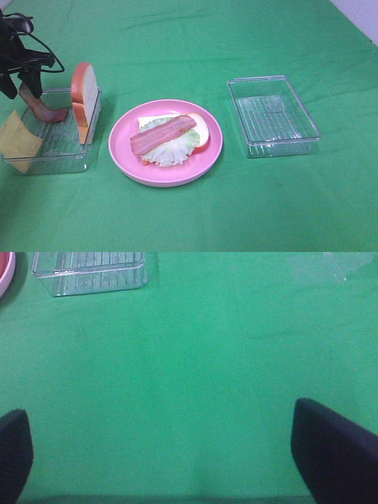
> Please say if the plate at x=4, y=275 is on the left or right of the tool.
left
